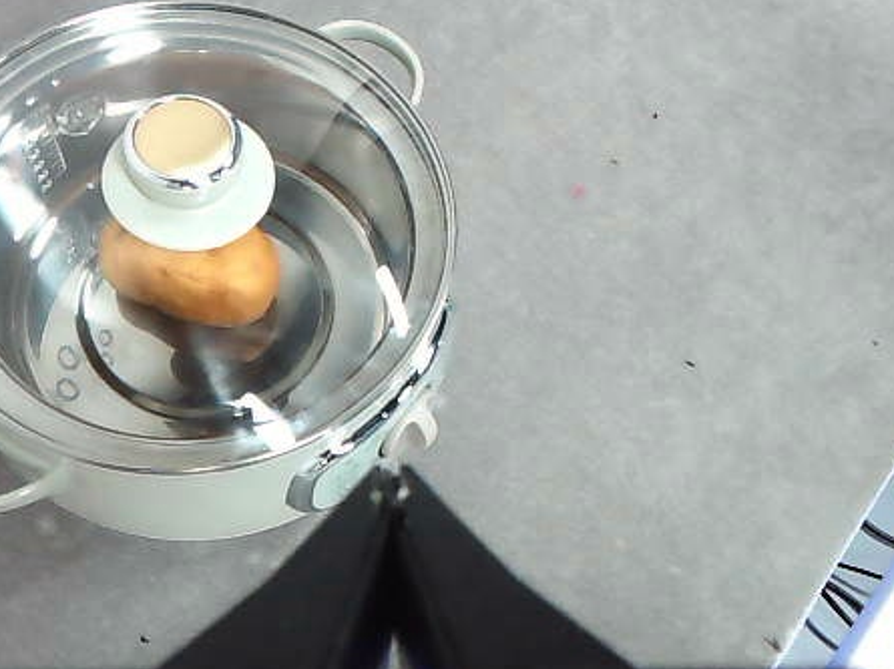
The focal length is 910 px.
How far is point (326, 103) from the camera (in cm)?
46.6
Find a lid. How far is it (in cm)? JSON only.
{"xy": [167, 129], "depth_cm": 36.1}
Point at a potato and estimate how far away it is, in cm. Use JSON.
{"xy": [221, 286], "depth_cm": 43.2}
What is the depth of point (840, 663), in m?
0.489
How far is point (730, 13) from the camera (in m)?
0.680
